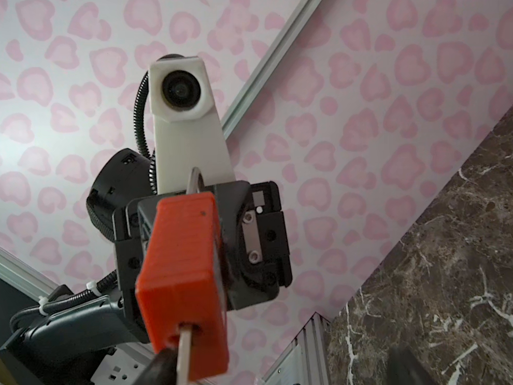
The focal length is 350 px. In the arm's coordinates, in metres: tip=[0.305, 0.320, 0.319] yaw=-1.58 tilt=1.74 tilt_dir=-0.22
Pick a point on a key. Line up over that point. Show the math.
Key: at (184, 357)
Going straight down, the gripper lands at: (277, 367)
Error right in the picture ≈ -0.012 m
Error up in the picture ≈ 0.000 m
Picture right, in the arm's axes = (cos(yaw), sin(yaw)) = (cos(-1.58), sin(-1.58)) = (-0.009, -1.000)
Picture up, in the arm's axes = (-sin(yaw), cos(yaw)) = (1.000, -0.009)
Move = error right * picture right + error up * picture up = -0.012 * (-0.009, -1.000) + 0.000 * (1.000, -0.009) = (0.000, 0.012) m
New position = tip + move = (0.305, 0.320) + (0.000, 0.012) = (0.305, 0.332) m
Length of the move = sqrt(0.000^2 + 0.012^2) = 0.012 m
Lined up to begin with (within 0.02 m)? 0.012 < 0.02, so yes
